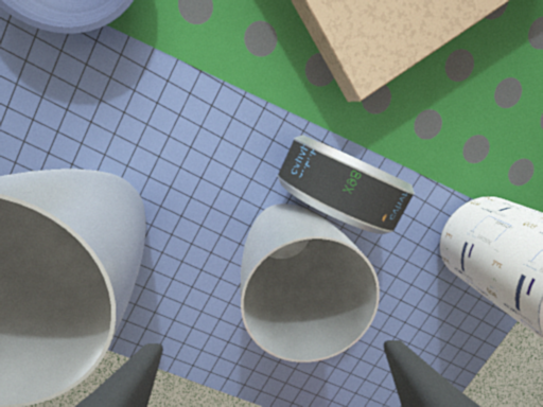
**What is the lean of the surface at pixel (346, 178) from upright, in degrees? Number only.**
69

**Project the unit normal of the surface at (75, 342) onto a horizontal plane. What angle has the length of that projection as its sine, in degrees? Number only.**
86

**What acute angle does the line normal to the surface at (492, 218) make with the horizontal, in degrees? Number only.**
0

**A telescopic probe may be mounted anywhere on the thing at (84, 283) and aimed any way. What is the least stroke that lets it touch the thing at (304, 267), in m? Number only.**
0.054

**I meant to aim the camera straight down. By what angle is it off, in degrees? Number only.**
17

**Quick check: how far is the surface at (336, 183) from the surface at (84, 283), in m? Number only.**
0.179

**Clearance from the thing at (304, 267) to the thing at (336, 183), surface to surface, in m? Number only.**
0.005

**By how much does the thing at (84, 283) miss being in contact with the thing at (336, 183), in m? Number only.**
0.089

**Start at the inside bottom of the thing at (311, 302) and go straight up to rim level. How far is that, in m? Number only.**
0.105

